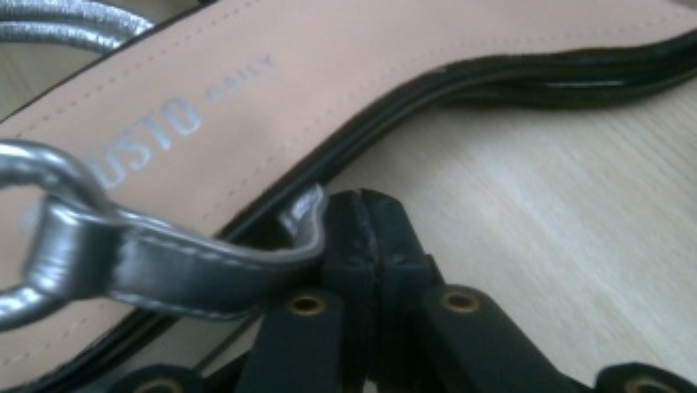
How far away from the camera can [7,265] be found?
0.253 ft

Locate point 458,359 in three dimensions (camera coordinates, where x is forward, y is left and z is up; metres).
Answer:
(0.060, -0.014, -0.021)

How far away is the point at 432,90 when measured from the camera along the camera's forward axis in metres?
0.11

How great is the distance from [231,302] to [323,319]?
0.02 metres

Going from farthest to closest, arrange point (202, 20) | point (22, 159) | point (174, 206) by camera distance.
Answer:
point (202, 20), point (174, 206), point (22, 159)

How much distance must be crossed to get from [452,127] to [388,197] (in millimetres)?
40

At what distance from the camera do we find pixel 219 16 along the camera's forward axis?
0.11 metres

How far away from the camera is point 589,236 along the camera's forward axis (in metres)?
0.11

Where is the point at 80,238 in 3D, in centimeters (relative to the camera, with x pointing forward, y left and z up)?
(5.8, 3.5, -0.5)

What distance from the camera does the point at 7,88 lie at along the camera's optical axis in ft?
0.47

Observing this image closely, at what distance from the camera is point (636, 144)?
11.9cm

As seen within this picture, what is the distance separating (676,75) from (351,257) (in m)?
0.10

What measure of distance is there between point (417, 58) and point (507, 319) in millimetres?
65

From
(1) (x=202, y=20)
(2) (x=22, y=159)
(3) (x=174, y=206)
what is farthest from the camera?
(1) (x=202, y=20)

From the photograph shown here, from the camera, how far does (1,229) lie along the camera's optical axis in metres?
0.08

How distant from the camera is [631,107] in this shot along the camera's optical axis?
12.2 cm

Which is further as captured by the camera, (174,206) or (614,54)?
(614,54)

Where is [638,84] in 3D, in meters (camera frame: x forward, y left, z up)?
(0.119, -0.071, 0.028)

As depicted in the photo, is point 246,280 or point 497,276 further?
point 497,276

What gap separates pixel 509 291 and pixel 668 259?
36 millimetres

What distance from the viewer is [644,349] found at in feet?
0.35

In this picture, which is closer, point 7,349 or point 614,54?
point 7,349

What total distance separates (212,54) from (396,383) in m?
0.08
